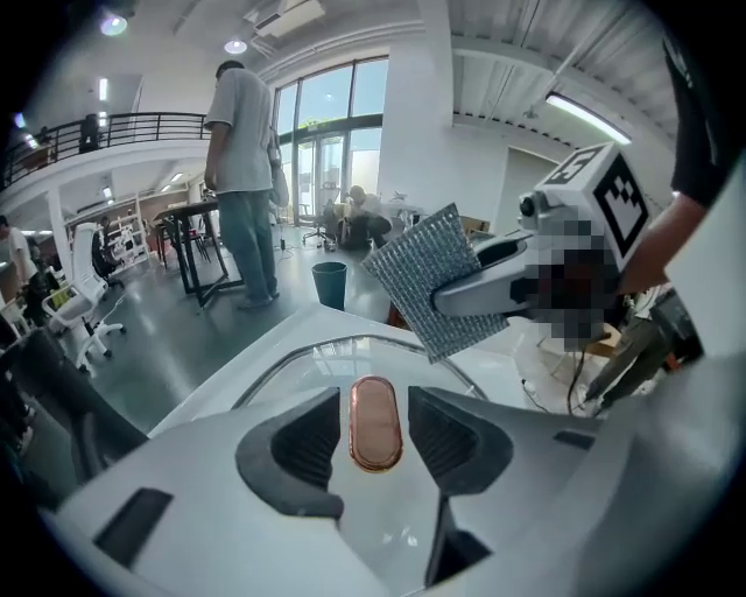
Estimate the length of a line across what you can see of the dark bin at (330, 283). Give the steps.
Real size ≈ 19.4 cm
Opposite edges: (316, 286), (345, 286)
Size in pixels = 345 − 316 = 29 px
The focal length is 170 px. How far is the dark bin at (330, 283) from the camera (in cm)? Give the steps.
Depth = focal length × real size / size in pixels = 170 × 19.4 / 29 = 113.7 cm
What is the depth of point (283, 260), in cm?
223.8
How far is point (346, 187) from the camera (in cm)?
383.1
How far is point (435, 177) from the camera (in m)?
3.03
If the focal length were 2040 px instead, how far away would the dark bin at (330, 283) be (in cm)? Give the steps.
Depth = focal length × real size / size in pixels = 2040 × 19.4 / 29 = 1364.7 cm
